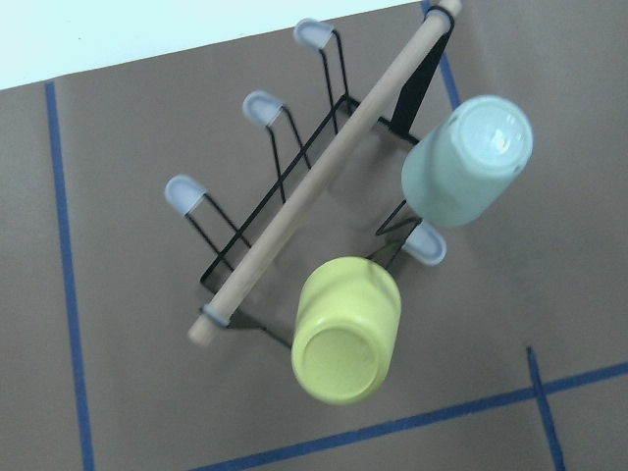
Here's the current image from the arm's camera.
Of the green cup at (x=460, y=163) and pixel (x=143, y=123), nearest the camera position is the green cup at (x=460, y=163).
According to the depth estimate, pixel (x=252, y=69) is 48.3 centimetres from the camera.
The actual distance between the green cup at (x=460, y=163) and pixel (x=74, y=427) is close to 40.1 centimetres.
